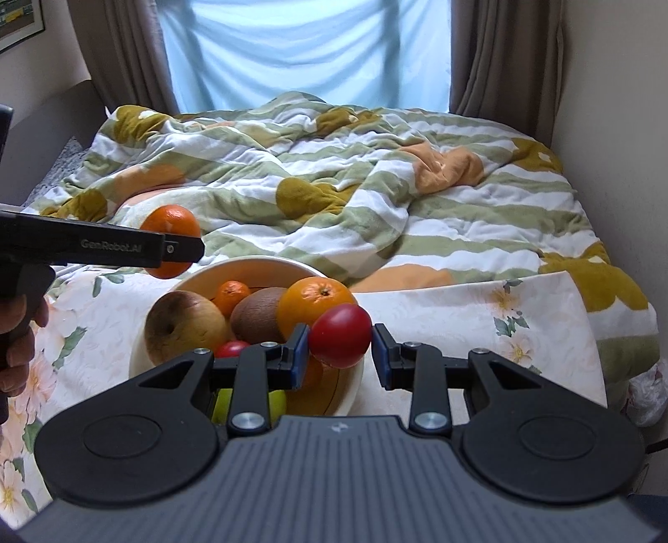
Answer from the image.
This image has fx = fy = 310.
Of the two, the spot at pixel (130, 166) and the white floral cloth seen at (480, 334), the one nearest the camera is the white floral cloth seen at (480, 334).
The camera sees the brownish apple seen at (184, 330) at a depth of 7.8in.
A straight line from the kiwi seen at (257, 313) to the spot at pixel (593, 223) would be 39.2in long.
The distance from the camera to the small mandarin seen at (232, 295) is 10.0in.
Looking through the camera, the cream bowl seen at (251, 267) is about 11.1in away.
